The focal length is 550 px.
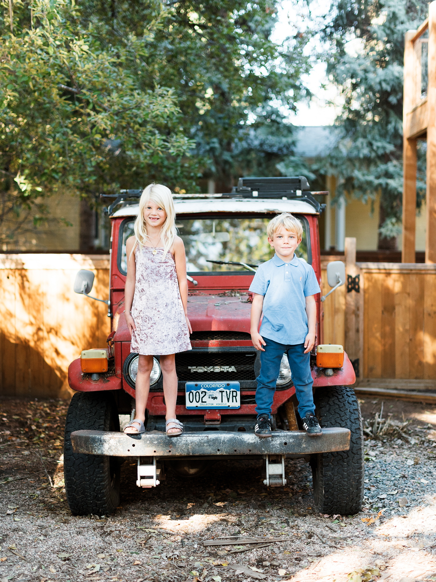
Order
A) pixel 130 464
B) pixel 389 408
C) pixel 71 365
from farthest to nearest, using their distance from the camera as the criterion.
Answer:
pixel 389 408
pixel 130 464
pixel 71 365

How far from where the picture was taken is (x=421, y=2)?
12.8 meters

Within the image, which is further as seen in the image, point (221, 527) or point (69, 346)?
point (69, 346)

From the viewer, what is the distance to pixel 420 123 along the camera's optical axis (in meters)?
8.82

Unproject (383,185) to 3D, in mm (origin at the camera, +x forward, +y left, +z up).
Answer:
(13031, -3897, 2495)

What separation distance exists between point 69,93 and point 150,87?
4.40ft

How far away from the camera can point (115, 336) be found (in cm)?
371

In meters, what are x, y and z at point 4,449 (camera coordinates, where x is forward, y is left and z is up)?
(5.33, 2.07, -1.53)

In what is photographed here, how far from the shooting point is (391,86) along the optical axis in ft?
41.6

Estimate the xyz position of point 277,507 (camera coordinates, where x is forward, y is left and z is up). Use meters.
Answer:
(3.90, -0.42, -1.53)

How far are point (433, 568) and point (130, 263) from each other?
2.47 m

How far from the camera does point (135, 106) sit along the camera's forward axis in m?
6.84

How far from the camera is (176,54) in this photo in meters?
9.16

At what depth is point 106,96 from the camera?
260 inches

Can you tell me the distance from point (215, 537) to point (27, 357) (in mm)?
4595

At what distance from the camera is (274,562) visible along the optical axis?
3.09 meters

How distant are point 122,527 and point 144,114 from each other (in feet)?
16.0

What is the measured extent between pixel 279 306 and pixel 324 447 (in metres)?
0.89

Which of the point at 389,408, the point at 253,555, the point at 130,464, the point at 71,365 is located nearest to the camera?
the point at 253,555

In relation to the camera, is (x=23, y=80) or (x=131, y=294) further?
(x=23, y=80)

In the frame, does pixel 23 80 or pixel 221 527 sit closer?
pixel 221 527

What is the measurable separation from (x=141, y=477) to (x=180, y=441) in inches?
18.5

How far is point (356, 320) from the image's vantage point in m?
7.38
